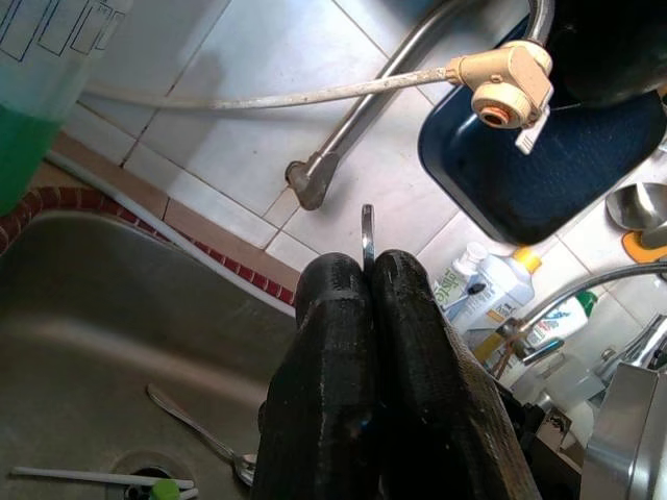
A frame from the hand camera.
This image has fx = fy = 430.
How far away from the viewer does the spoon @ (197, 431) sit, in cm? Approx. 44.1 centimetres.
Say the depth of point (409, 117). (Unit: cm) Approx. 49.1 centimetres.
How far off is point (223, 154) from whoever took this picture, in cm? Approx. 45.6 centimetres.
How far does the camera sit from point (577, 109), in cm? Approx. 47.3 centimetres.
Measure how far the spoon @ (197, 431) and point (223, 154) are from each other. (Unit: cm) Approx. 29.8 centimetres.
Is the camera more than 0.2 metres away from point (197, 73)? Yep.
